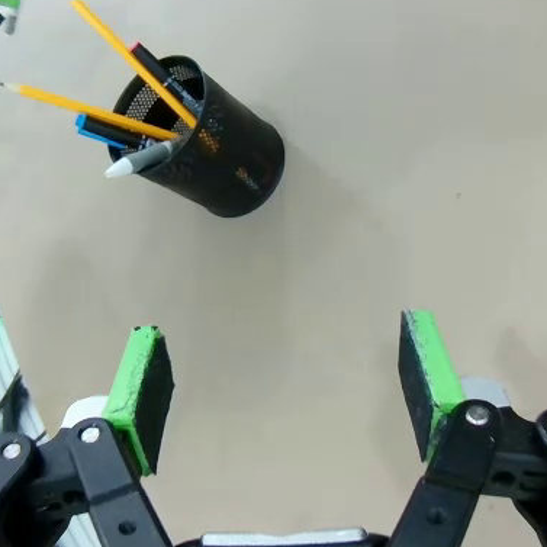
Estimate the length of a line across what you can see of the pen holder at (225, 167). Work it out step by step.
Real size ≈ 12.3 cm
Edges: (128, 86), (265, 199)
Apparent size = √((265 − 128)² + (199 − 86)²) = 178 px
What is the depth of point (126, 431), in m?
0.111
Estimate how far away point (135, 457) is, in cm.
11.2
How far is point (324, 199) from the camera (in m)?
0.354
